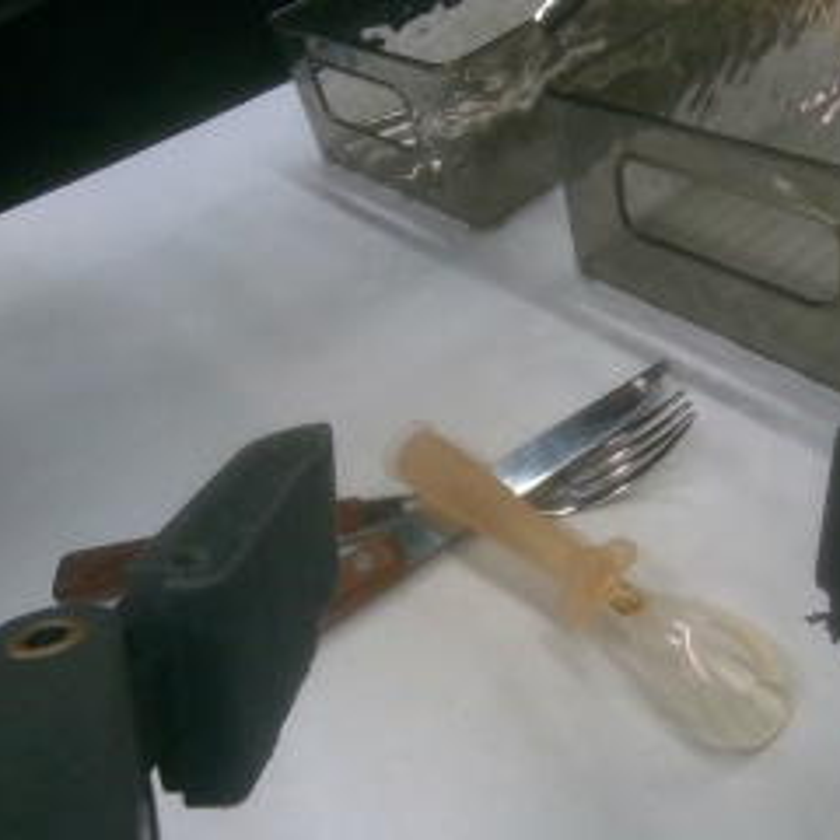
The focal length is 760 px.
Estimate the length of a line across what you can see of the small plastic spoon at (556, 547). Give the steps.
True size ≈ 12.8 cm
Edge pixels: (409, 430), (778, 725)
Size in pixels = √((778 - 409)² + (725 - 430)²) = 472 px
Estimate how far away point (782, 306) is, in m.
0.234
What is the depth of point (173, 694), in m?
0.066
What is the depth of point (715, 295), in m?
0.255
